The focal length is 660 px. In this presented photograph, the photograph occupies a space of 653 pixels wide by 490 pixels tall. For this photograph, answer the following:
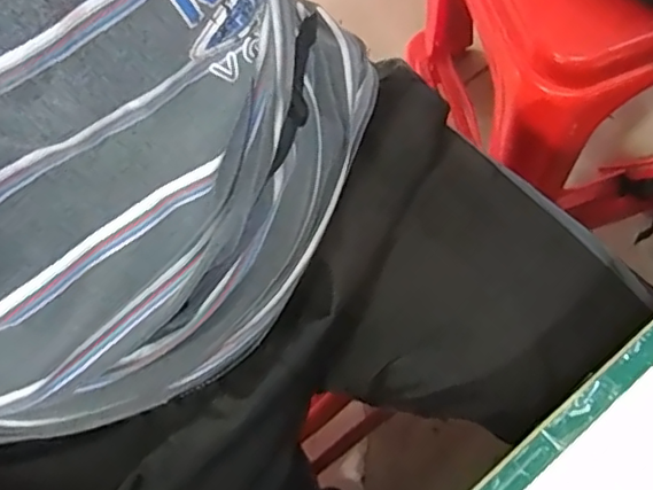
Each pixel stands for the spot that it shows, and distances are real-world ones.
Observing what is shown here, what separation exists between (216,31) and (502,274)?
0.911 feet

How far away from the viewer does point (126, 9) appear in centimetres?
23.1

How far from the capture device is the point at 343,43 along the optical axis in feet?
1.567

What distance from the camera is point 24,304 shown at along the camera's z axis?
30.6cm

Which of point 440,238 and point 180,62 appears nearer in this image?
point 180,62

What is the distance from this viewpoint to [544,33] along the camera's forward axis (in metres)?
0.571

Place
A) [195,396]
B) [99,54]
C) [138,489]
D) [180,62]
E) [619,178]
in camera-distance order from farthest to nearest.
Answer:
[619,178], [195,396], [138,489], [180,62], [99,54]

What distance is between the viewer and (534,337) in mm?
451

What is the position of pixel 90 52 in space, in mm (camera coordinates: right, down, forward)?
(-76, -65, 235)

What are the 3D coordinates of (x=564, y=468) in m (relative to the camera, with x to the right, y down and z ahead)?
(0.112, 0.105, 0.304)

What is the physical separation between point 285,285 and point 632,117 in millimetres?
862

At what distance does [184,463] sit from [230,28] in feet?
0.876

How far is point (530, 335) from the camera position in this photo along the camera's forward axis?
1.482ft

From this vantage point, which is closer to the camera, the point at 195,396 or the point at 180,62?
the point at 180,62

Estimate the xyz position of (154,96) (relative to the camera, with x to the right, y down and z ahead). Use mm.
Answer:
(-64, -58, 271)

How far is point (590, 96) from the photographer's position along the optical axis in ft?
1.969

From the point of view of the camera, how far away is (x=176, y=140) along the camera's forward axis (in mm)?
297

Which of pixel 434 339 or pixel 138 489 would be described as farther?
pixel 434 339

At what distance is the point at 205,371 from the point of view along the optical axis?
421 millimetres

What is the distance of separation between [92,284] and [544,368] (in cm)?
29.2

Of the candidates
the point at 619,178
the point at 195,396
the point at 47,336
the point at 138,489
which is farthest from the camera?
the point at 619,178

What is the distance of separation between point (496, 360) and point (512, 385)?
0.79 inches

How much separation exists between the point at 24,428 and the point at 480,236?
0.968ft
